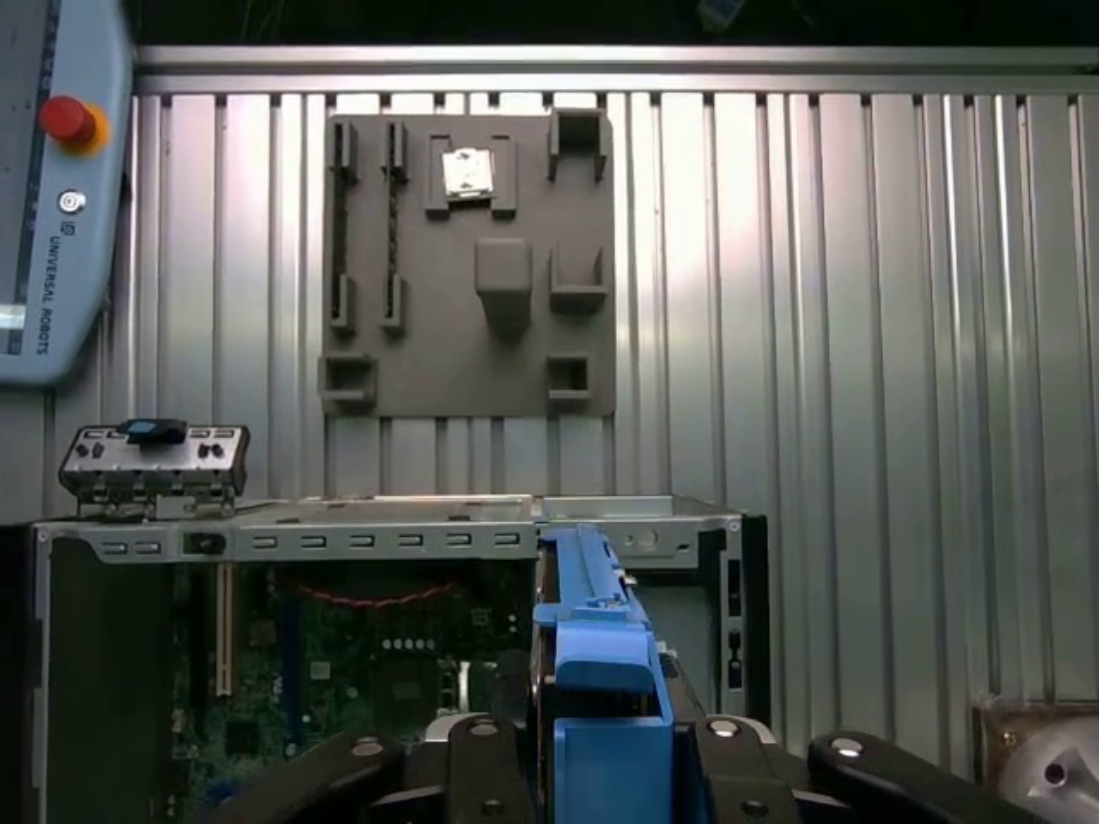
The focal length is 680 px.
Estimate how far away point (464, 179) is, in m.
0.473
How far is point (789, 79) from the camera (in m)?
0.506
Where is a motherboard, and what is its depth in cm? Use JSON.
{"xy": [296, 653], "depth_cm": 45.6}
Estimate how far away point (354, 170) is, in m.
0.475
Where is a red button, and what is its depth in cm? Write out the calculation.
Pixel: (66, 119)
Edges: (67, 96), (67, 146)
Size in the image = 146 - 96 = 50 px
Actual size ≈ 3.1 cm
Distance from the camera = focal length · actual size / size in the image = 680 · 3.1 / 50 = 42.2 cm
